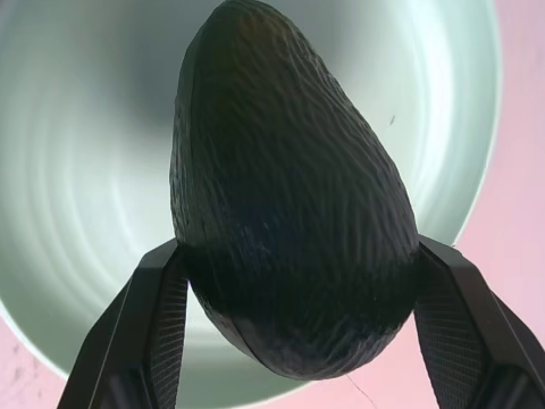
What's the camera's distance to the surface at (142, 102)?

About 0.148 metres from the camera.

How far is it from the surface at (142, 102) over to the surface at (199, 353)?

0.111 metres

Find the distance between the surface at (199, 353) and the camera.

The camera is 0.195 metres from the surface at (199, 353).

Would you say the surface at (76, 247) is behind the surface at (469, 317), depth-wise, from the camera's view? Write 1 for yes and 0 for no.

1

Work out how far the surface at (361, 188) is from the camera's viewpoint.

The camera is 0.095 metres from the surface at (361, 188).

